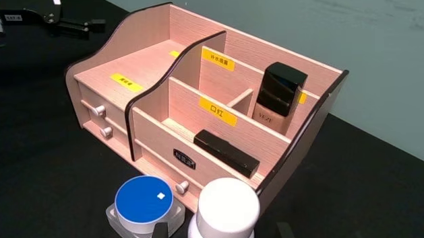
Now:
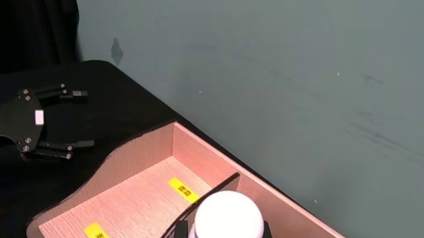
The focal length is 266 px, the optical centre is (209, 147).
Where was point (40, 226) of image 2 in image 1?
[75, 75]
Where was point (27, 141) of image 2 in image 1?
[50, 15]
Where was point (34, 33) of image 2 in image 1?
out of view
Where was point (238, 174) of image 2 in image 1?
[224, 31]
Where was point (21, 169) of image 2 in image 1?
[39, 70]
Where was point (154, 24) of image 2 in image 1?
out of view
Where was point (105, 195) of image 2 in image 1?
[120, 60]
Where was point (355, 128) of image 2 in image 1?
[317, 3]
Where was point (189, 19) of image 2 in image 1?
out of view
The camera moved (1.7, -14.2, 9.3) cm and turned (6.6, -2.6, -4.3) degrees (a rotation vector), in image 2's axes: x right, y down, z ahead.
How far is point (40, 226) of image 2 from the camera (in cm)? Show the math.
Match in image 1: (75, 75)
Lens distortion: small
Corrected for the turn = (75, 75) rotated by (-6.6, 2.6, 4.3) degrees = (97, 99)
Shift in y = 99 - 226 = -127 px
Pixels from centre = 99 - 147 = -48 px
Depth = (focal length · move down - pixels from centre · move ahead) / shift = (266 · (-14.2) - (-48) · 9.3) / (-127) = (-3777.2 - (-446.4)) / (-127) = -3330.8 / (-127) = 26.2 cm
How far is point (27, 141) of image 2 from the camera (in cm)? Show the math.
Match in image 1: (50, 15)
Lens distortion: small
Corrected for the turn = (50, 15) rotated by (-6.6, 2.6, 4.3) degrees = (82, 44)
Shift in y = 44 - 141 = -97 px
Pixels from centre = 44 - 147 = -103 px
Depth = (focal length · move down - pixels from centre · move ahead) / shift = (266 · (-14.2) - (-103) · 9.3) / (-97) = (-3777.2 - (-957.9)) / (-97) = -2819.3 / (-97) = 29.1 cm
